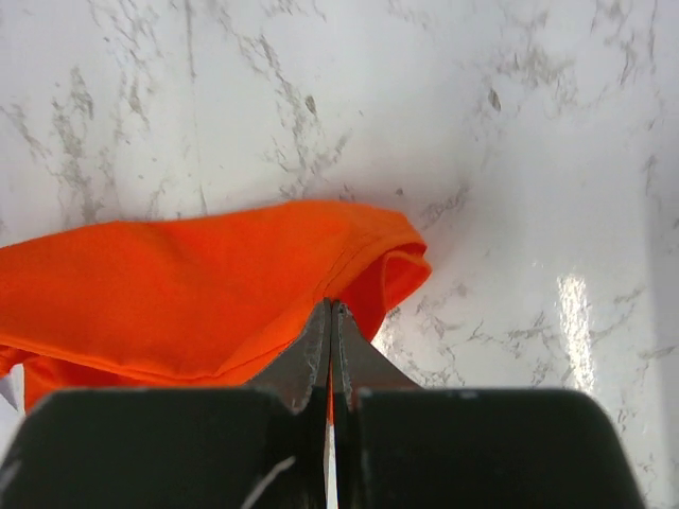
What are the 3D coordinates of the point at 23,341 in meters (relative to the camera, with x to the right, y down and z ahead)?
(-0.240, 0.066, 0.314)

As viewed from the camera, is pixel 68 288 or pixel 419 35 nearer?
pixel 419 35

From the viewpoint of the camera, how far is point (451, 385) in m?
0.273

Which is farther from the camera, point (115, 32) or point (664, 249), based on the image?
point (115, 32)

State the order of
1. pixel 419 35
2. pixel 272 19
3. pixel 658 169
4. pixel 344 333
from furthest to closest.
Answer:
pixel 272 19 > pixel 419 35 > pixel 658 169 > pixel 344 333

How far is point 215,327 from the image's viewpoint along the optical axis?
296mm

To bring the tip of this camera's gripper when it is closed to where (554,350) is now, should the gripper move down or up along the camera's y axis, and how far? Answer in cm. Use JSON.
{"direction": "down", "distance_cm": 3.6}

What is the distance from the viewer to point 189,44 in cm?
35.3

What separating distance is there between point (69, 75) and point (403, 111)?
362 millimetres

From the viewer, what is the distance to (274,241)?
302 mm

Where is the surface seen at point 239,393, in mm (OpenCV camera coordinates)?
(-8, 11, 34)

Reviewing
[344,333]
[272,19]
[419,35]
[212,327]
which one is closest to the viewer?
[344,333]

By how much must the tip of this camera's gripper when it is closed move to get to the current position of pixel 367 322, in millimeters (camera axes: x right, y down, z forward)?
(19, 18, 91)

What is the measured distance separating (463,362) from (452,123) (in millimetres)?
154

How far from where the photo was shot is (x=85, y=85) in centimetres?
41.2

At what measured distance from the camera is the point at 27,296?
1.083ft

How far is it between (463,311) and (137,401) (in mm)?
255

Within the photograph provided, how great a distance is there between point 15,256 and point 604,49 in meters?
0.446

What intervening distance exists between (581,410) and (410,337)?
256 millimetres

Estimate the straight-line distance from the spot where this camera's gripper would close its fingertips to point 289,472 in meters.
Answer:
0.099

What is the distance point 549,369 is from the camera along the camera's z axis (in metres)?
0.248

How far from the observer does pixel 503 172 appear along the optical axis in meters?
0.253

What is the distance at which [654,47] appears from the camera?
0.219 metres

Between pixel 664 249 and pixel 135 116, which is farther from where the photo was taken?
pixel 135 116

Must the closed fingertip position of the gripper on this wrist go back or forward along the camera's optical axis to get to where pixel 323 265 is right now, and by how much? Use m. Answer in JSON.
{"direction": "forward", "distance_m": 0.124}

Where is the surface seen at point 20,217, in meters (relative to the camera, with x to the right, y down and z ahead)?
(-0.363, -0.043, 0.470)

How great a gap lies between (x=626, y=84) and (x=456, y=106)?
0.298ft
